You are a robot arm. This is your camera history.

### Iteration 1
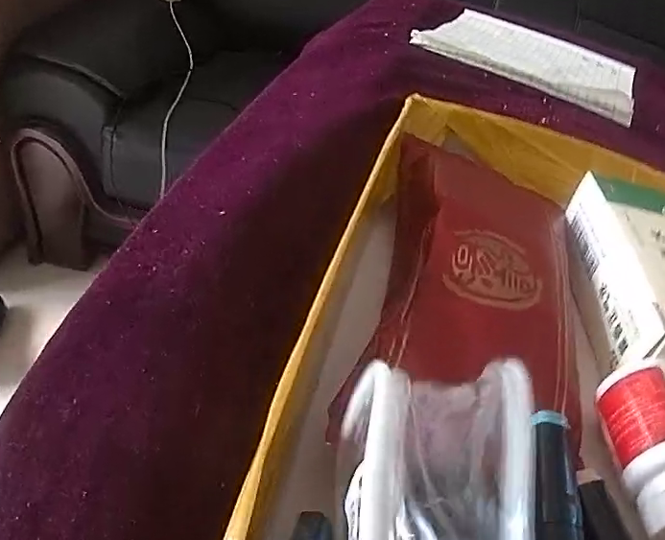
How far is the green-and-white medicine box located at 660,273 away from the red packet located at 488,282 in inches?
roughly 2.6 inches
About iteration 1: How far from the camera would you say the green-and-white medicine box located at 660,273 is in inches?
I'd say 7.5 inches.

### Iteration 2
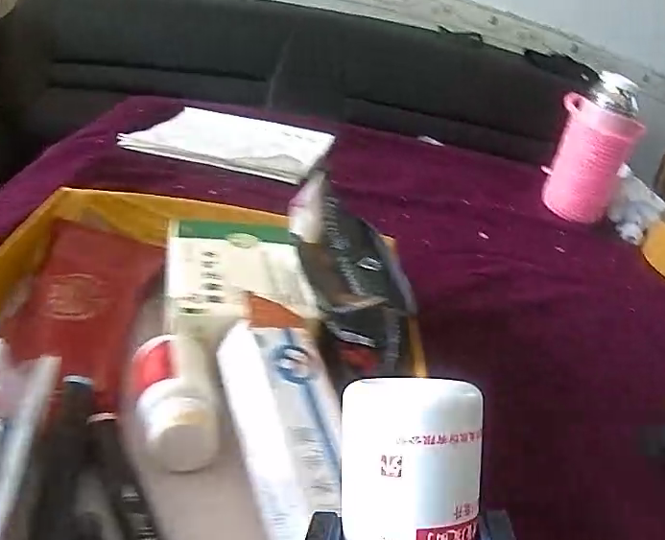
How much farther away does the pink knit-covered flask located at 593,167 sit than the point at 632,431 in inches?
Depth difference is 12.0 inches.
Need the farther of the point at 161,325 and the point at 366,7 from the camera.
Looks like the point at 366,7.
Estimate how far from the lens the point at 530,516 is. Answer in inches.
About 9.7 inches from the camera.

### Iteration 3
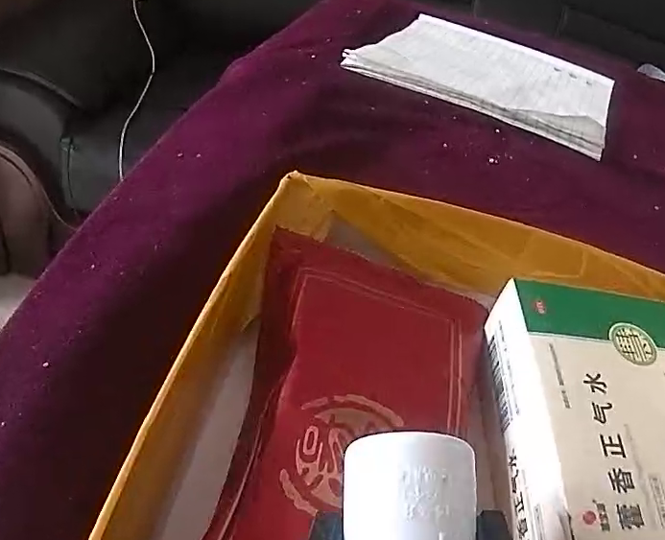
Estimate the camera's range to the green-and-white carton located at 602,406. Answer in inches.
It's roughly 6.0 inches from the lens.
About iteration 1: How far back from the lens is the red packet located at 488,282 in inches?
Close to 7.6 inches.
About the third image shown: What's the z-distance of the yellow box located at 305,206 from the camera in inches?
The depth is 8.5 inches.
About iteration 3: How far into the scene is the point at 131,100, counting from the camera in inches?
41.8 inches, roughly.
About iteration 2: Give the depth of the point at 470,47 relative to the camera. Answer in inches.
I'd say 63.4 inches.
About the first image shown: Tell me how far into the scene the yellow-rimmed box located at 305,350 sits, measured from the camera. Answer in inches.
5.7 inches from the camera.
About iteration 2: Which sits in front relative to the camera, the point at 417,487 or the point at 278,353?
The point at 417,487 sits closer.
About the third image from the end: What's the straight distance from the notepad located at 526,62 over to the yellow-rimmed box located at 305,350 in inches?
~16.5 inches
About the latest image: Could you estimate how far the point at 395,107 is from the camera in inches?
The camera is 14.1 inches from the point at 395,107.
